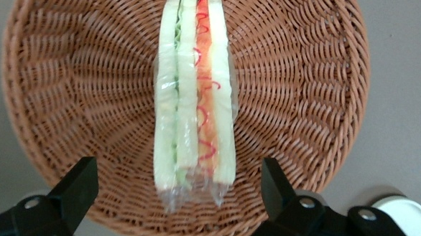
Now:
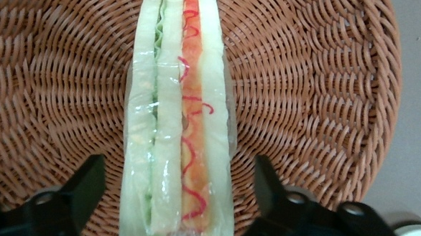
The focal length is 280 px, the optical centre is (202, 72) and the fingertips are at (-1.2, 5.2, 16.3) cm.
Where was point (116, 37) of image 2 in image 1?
[141, 35]
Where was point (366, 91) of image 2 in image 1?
[342, 76]
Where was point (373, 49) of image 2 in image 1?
[347, 42]
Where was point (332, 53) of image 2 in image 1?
[317, 47]
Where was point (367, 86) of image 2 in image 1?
[343, 72]
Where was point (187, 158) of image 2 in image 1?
[201, 119]
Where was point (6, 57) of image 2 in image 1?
[54, 51]
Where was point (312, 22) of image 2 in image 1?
[300, 22]
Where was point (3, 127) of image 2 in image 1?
[52, 108]
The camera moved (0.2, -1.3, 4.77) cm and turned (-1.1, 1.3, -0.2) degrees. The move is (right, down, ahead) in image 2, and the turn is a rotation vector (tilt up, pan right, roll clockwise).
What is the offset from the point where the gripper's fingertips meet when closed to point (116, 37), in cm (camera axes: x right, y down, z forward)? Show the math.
Same point in image 1: (141, 35)
Lens distortion: small
With the camera's turn undone = (141, 35) rotated by (1.1, -1.3, 0.2) degrees = (134, 29)
Shift in x = 134 - 116 = 18 px
Pixels from centre = 134 - 202 = -68 px
Depth = (focal length * move right - pixels from centre * move ahead) / shift = (280 * 0.2 - (-68) * 4.77) / 18 = (56 - (-324.36)) / 18 = 380.36 / 18 = 21.1 cm
Right of the camera = (x - centre x) * depth / focal length = (116 - 202) * 21.1 / 280 = -6.5 cm
Down from the camera = (y - centre y) * depth / focal length = (37 - 72) * 21.1 / 280 = -2.6 cm
From the fingertips = (right, down, depth) - fingertips = (-6.5, -2.6, 21.1) - (-1.2, 5.2, 16.3) = (-5.3, -7.8, 4.8) cm
Would the fingertips close on that exact spot? no
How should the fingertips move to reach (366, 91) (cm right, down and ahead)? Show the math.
Same point in image 1: (342, 76)
Lens distortion: small
With the camera's turn undone = (342, 76) rotated by (1.1, -1.3, 0.2) degrees = (334, 71)
Shift in x = 334 - 366 = -32 px
Pixels from centre = 334 - 202 = 132 px
Depth = (focal length * move right - pixels from centre * move ahead) / shift = (280 * 0.2 - 132 * 4.77) / (-32) = (56 - 629.64) / (-32) = -573.64 / (-32) = 17.9 cm
Right of the camera = (x - centre x) * depth / focal length = (366 - 202) * 17.9 / 280 = 10.5 cm
Down from the camera = (y - centre y) * depth / focal length = (91 - 72) * 17.9 / 280 = 1.2 cm
From the fingertips = (right, down, depth) - fingertips = (10.5, 1.2, 17.9) - (-1.2, 5.2, 16.3) = (11.7, -4.0, 1.6) cm
Would the fingertips close on that exact spot? no
